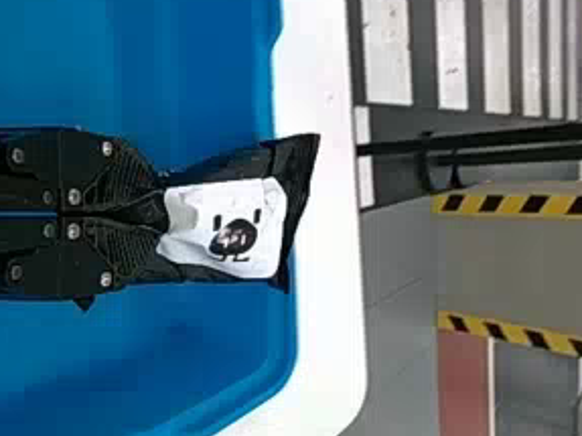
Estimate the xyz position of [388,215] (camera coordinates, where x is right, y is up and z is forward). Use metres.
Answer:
(0.433, 0.010, 1.958)

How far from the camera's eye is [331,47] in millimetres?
398

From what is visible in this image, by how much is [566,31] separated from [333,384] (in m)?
5.42

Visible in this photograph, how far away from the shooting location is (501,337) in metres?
2.14

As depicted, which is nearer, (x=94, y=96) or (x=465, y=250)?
(x=94, y=96)

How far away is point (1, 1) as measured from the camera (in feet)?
0.67

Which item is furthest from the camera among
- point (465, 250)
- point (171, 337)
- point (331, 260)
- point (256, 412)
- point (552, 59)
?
point (552, 59)

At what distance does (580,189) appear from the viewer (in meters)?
2.02

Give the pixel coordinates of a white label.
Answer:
[189,236]

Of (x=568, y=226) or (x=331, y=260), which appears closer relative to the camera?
(x=331, y=260)

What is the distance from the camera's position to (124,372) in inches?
9.54

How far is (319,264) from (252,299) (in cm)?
14.3

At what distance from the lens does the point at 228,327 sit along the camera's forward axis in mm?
270

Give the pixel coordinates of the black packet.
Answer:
[299, 177]

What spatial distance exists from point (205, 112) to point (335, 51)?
192 mm

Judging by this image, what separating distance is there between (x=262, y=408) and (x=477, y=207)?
2042mm

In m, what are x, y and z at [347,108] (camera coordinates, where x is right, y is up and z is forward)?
(0.054, 0.105, 0.419)

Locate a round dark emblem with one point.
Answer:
(234,238)

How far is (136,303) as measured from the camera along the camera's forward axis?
0.849ft

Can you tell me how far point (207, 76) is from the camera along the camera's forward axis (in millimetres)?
257
